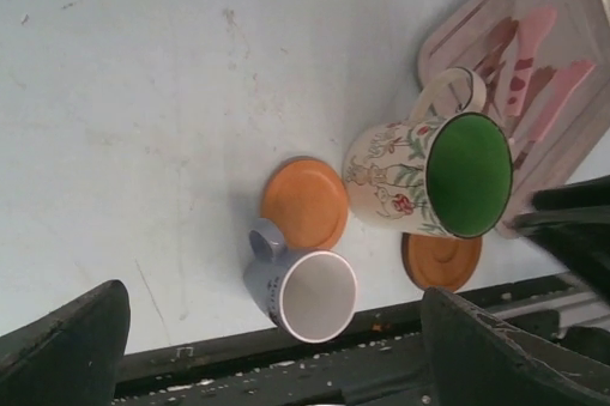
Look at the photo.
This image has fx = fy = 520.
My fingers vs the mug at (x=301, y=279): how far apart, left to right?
21 millimetres right
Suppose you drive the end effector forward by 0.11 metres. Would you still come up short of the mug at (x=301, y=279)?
yes
